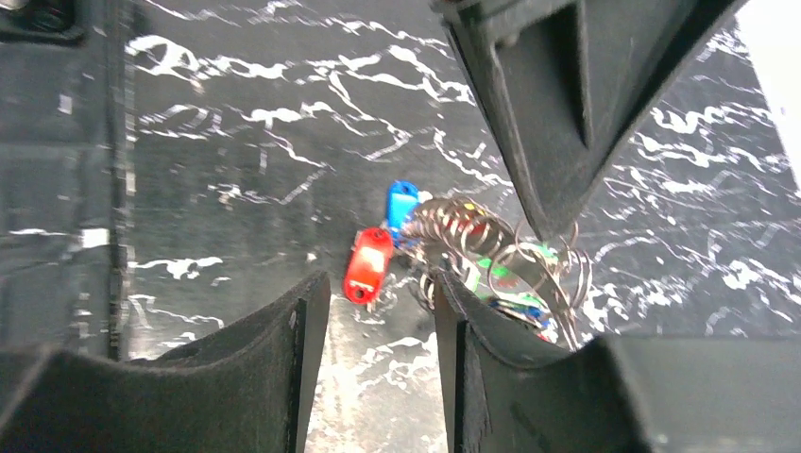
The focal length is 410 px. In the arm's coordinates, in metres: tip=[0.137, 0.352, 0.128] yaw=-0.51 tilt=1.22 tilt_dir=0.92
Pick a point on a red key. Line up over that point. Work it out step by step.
Red key: pixel (366, 264)
Going straight down, the gripper lands at: (319, 314)
Gap right in the image ≈ 0.023 m
Gap up in the image ≈ 0.028 m
Image right, in the arm's axes = (cos(yaw), sin(yaw)) = (cos(-0.51), sin(-0.51)) = (0.873, -0.488)
Image up, in the arm's axes = (-sin(yaw), cos(yaw)) = (0.488, 0.873)
Move = gap right · image right + gap up · image up = 0.023 · (0.873, -0.488) + 0.028 · (0.488, 0.873) = (0.034, 0.013) m
Goal = tip + move = (0.137, 0.352) + (0.034, 0.013) = (0.171, 0.365) m
Distance to move = √(0.034² + 0.013²) = 0.036 m
Lined up before moving (within 0.02 m)? 0.036 ≥ 0.02, so no
